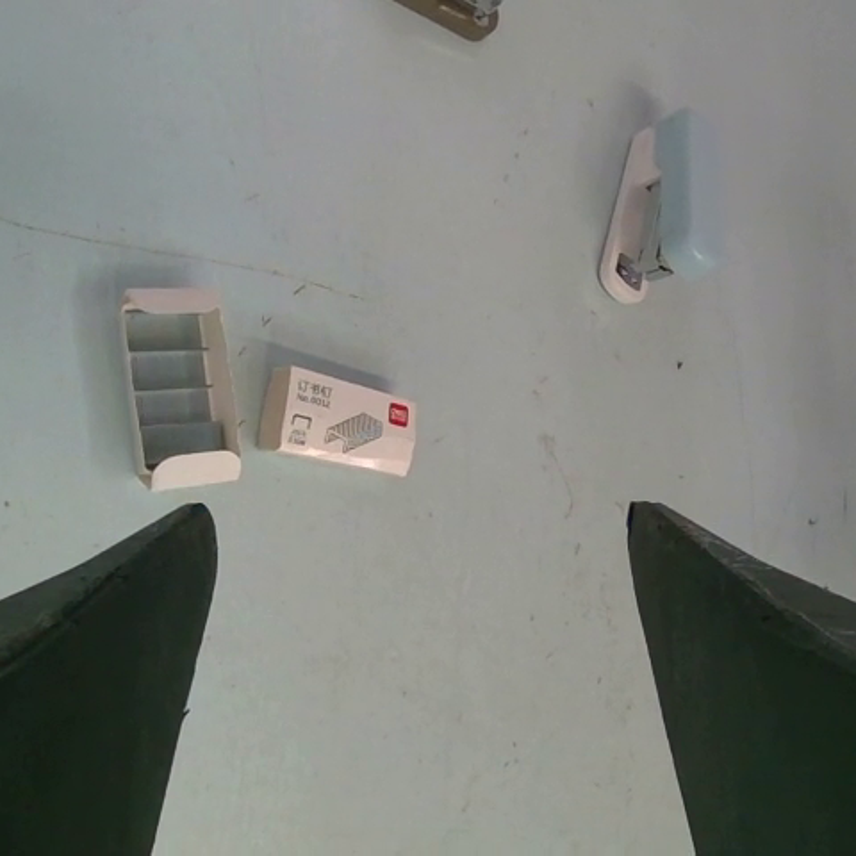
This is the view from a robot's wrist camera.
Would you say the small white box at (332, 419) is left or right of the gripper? Left.
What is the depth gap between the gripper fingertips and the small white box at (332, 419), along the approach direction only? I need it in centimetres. 9.4 cm.
